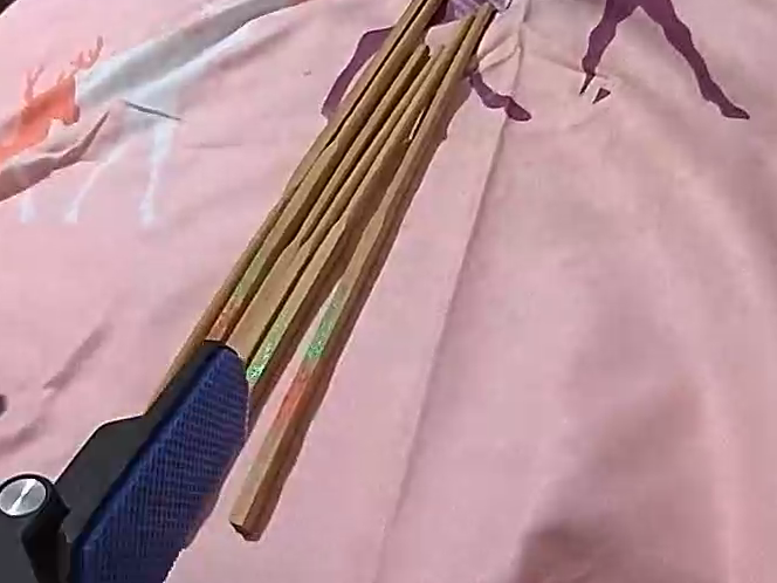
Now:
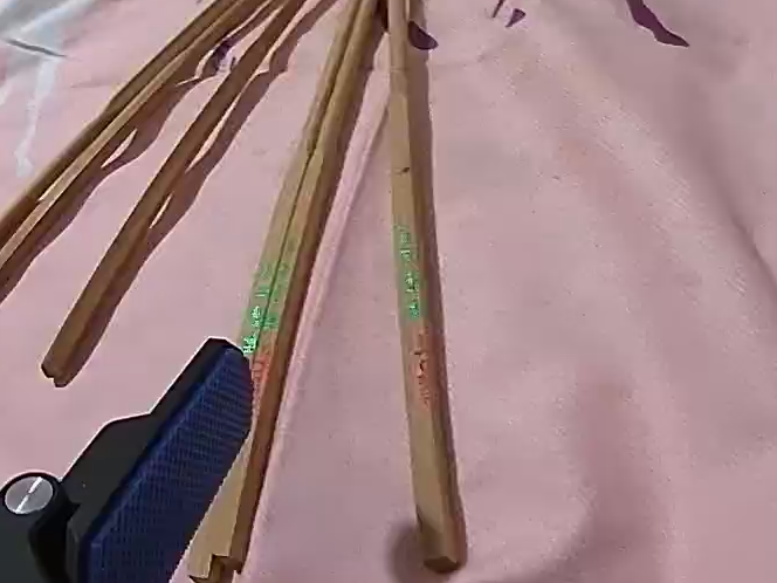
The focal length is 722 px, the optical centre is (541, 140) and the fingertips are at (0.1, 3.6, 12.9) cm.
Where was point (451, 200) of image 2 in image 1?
[548, 248]
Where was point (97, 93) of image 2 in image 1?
[218, 154]
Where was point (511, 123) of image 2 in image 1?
[600, 185]
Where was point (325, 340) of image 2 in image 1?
[449, 363]
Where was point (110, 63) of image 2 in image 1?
[227, 128]
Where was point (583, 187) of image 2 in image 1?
[661, 238]
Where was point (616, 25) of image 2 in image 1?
[687, 100]
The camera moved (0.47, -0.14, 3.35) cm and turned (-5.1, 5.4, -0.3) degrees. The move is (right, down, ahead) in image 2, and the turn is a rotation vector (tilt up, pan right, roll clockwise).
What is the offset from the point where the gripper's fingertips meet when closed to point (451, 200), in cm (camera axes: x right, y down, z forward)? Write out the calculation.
Match in image 1: (548, 248)
Lens distortion: small
With the camera's turn undone = (548, 248) rotated by (5.1, -5.4, 0.3) degrees = (480, 183)
Parallax in x = 480 − 451 = 29 px
Pixels from centre = 480 − 541 = -61 px
Depth = (focal length × move right − pixels from centre × move ahead) / parallax = (722 × 0.47 − (-61) × 3.35) / 29 = (339.34 − (-204.35)) / 29 = 543.69 / 29 = 18.7 cm
Right of the camera = (x − centre x) × depth / focal length = (451 − 541) × 18.7 / 722 = -2.3 cm
Down from the camera = (y − centre y) × depth / focal length = (200 − 140) × 18.7 / 722 = 1.6 cm
Offset = (right, down, depth) − fingertips = (-2.3, 1.6, 18.7) − (0.1, 3.6, 12.9) = (-2.4, -2.0, 5.8) cm
If I closed now, would that point be between the fingertips? no
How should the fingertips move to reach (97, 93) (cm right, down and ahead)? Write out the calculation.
Match in image 1: (218, 154)
Lens distortion: too large to triangulate
Estimated depth ≈ 23.5 cm
Right of the camera ≈ -16.7 cm
Down from the camera ≈ -1.8 cm
Offset = (right, down, depth) − fingertips = (-16.7, -1.8, 23.5) − (0.1, 3.6, 12.9) = (-16.8, -5.4, 10.6) cm
If I closed now, would that point be between the fingertips? no
